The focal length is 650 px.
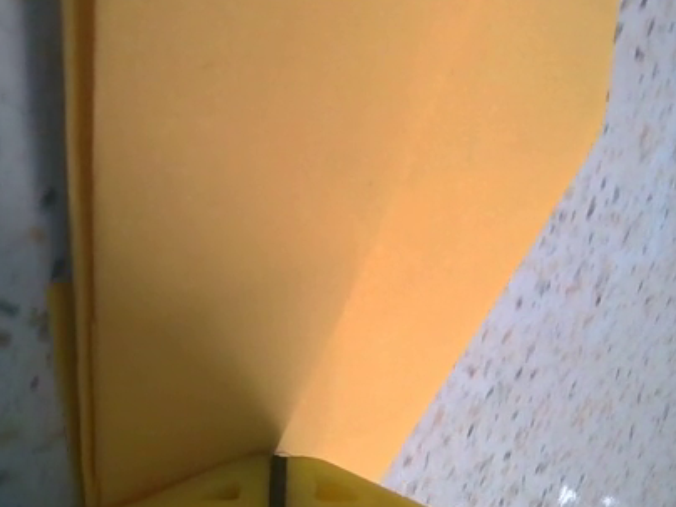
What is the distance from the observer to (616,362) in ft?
0.58

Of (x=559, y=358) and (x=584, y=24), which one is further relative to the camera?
(x=559, y=358)

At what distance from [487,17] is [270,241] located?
1.77 inches

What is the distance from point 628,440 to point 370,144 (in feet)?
0.55

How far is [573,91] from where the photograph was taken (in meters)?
0.12

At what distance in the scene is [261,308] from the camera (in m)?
0.08

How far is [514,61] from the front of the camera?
100 mm

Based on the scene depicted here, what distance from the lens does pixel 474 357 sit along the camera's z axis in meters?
0.12

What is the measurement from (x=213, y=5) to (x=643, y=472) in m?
0.23

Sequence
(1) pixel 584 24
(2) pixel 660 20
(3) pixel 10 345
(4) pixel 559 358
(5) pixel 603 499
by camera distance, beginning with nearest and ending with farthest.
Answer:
(3) pixel 10 345, (1) pixel 584 24, (2) pixel 660 20, (4) pixel 559 358, (5) pixel 603 499

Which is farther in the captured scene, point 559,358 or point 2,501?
point 559,358

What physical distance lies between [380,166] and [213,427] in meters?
0.04

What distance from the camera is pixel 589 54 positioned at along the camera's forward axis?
115 mm

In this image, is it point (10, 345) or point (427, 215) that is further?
point (427, 215)

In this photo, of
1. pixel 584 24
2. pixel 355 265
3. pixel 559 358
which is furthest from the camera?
pixel 559 358

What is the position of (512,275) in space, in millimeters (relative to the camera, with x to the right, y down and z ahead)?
(32, 4, 125)

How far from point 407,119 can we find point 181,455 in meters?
0.05

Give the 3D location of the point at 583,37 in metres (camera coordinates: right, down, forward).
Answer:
(0.040, -0.036, 0.112)

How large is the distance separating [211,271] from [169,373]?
0.042ft

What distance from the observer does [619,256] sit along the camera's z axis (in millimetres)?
155

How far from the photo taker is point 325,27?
0.235 ft

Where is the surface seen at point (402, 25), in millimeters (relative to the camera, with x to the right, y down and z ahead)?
(8, -28, 80)

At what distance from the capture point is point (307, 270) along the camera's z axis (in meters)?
0.08
